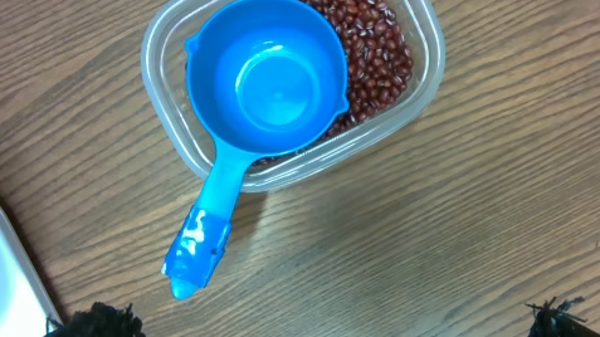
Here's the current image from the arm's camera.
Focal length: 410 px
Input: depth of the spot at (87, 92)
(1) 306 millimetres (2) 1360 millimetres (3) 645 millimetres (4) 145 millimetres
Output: (1) 306 millimetres
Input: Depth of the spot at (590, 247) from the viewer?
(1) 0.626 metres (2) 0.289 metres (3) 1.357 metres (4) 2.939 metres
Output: (2) 0.289 metres
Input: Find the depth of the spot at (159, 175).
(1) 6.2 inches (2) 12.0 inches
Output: (2) 12.0 inches
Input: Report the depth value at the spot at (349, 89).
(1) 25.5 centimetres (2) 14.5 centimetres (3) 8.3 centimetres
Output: (1) 25.5 centimetres
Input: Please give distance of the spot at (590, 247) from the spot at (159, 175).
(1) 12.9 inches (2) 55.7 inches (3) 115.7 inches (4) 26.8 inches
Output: (1) 12.9 inches
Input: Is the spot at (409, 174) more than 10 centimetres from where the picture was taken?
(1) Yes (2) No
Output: (1) Yes
